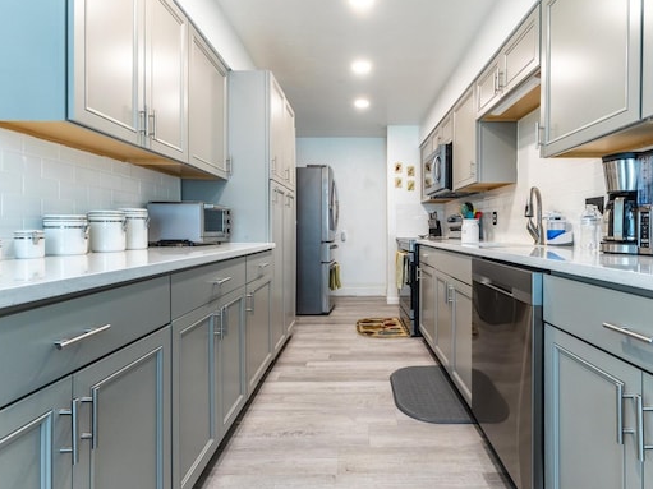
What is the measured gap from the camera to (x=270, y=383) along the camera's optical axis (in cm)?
259

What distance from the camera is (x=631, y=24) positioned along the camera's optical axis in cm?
118

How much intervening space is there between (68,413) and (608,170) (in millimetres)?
1922

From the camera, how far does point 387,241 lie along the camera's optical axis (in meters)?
5.39

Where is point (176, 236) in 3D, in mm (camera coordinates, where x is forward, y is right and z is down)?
(2294, -871, -48)

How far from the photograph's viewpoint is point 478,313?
174 cm

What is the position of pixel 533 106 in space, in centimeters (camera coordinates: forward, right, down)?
(244, 141, -94)

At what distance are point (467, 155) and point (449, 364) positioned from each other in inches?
67.3

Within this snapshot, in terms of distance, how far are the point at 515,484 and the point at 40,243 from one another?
1911mm

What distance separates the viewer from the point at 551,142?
174 cm

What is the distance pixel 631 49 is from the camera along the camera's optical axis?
120 centimetres

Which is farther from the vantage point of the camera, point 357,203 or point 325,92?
point 357,203

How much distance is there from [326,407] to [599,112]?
199 cm

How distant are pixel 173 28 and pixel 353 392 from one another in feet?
7.55

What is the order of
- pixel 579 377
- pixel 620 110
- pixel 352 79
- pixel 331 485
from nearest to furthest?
pixel 579 377, pixel 620 110, pixel 331 485, pixel 352 79

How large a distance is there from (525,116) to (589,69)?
4.19 ft

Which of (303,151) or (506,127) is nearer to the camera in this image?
(506,127)

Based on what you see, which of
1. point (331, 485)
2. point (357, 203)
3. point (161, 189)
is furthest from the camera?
point (357, 203)

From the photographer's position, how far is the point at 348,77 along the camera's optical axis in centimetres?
372

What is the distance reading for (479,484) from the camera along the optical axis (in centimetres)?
152

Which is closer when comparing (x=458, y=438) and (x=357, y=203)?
(x=458, y=438)

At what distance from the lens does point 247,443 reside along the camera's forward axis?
1.88 metres

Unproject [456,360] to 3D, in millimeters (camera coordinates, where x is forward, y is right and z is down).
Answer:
(2256, 800, 708)
